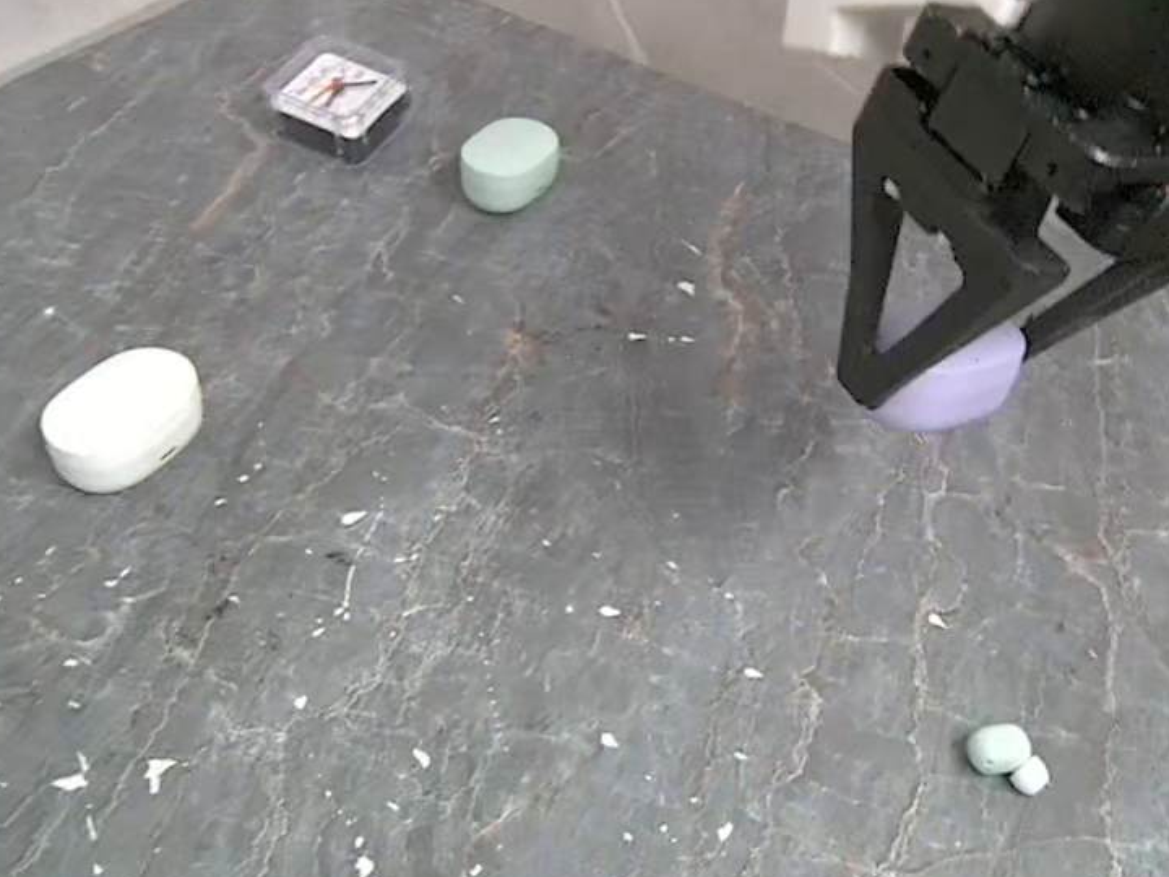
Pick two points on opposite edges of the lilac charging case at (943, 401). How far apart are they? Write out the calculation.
Real size ≈ 4.4 cm
Opposite edges: (900, 429), (1024, 350)
Apparent size = √((1024 − 900)² + (429 − 350)²) = 147 px
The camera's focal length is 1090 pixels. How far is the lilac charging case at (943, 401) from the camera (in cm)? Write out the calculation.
Distance = focal length × real size / apparent size = 1090 × 4.4 / 147 = 32.6 cm
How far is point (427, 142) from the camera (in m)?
0.60
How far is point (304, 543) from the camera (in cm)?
40.9
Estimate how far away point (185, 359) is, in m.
0.47
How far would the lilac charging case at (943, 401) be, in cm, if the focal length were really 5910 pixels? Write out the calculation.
Distance = focal length × real size / apparent size = 5910 × 4.4 / 147 = 176.9 cm
